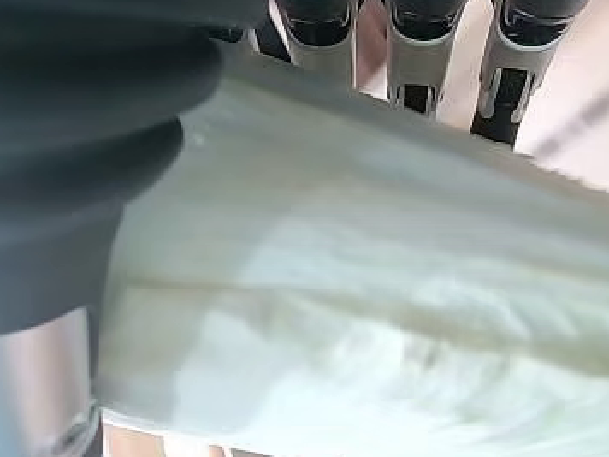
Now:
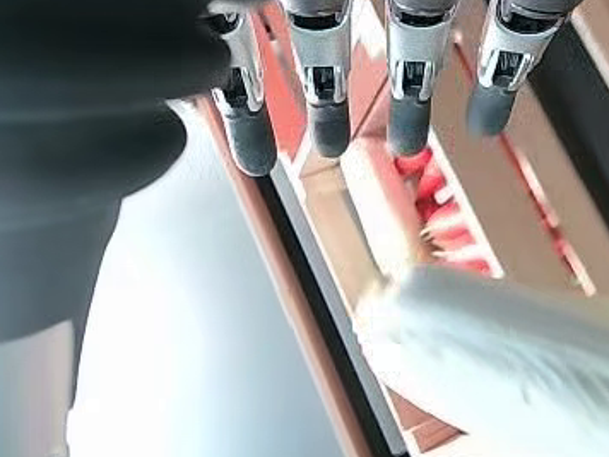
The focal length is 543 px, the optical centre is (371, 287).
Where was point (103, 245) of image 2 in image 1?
on the gripper
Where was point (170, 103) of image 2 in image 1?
on the gripper
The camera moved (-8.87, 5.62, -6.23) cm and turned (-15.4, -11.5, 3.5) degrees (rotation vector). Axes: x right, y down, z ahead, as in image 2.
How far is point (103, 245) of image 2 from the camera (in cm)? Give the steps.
In image 1: it moves with the camera, so can't triangulate
Estimated depth ≈ 6.2 cm
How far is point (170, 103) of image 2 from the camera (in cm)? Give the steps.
In image 1: it moves with the camera, so can't triangulate
Estimated depth ≈ 6.1 cm
